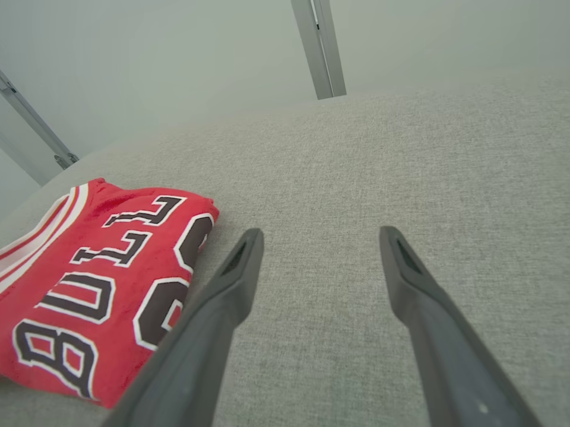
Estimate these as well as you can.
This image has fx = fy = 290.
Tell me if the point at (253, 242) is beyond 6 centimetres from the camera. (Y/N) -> Y
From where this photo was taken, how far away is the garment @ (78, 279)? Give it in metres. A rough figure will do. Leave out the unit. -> 0.18
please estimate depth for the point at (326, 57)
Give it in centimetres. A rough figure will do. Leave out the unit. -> 64
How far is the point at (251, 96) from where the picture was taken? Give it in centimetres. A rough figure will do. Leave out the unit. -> 76
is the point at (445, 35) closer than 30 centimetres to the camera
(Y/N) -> N
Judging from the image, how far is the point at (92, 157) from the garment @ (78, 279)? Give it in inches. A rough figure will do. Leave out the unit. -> 16
